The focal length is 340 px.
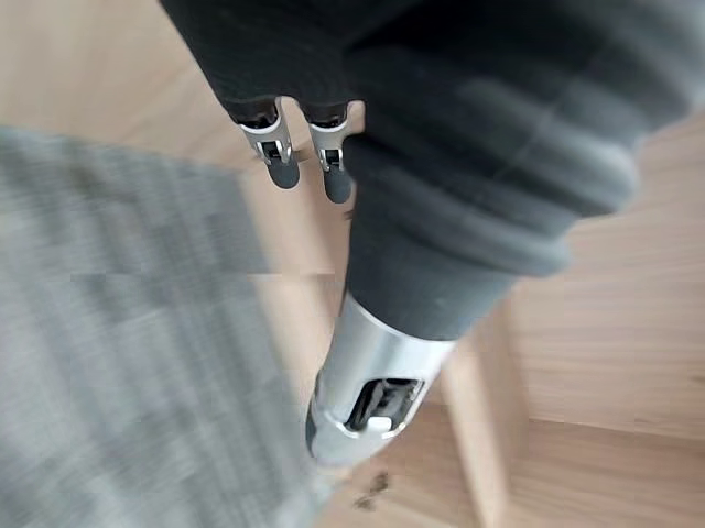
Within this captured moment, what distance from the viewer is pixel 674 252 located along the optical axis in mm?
595

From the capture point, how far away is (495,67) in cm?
5.0

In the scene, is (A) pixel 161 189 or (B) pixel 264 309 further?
(B) pixel 264 309

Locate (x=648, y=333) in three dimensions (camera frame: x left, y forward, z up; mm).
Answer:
(-549, 667, -98)

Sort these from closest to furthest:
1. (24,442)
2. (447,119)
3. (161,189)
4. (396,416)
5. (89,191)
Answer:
(447,119), (396,416), (24,442), (89,191), (161,189)

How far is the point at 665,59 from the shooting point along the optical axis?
0.051m

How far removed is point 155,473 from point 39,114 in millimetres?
597

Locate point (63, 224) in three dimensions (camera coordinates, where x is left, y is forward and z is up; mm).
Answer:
(485, 561, 94)

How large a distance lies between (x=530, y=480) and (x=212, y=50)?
0.883 metres

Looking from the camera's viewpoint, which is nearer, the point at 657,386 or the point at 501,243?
the point at 501,243

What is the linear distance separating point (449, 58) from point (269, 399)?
33.85 inches

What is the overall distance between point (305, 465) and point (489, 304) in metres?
0.940

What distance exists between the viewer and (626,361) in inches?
27.83

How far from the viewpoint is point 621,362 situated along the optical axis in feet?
2.336

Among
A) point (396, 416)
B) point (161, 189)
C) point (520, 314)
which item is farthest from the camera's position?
point (520, 314)

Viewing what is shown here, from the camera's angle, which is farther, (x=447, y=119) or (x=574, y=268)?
(x=574, y=268)

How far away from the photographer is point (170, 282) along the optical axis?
0.678 m

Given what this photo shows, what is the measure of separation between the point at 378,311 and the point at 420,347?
0.013m

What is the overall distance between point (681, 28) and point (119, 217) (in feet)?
2.473

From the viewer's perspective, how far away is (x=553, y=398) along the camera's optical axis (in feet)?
2.710

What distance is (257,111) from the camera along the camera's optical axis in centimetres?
11.5

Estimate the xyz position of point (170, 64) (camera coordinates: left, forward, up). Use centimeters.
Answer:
(22.0, 39.8, 25.2)

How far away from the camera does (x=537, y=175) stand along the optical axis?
0.055m
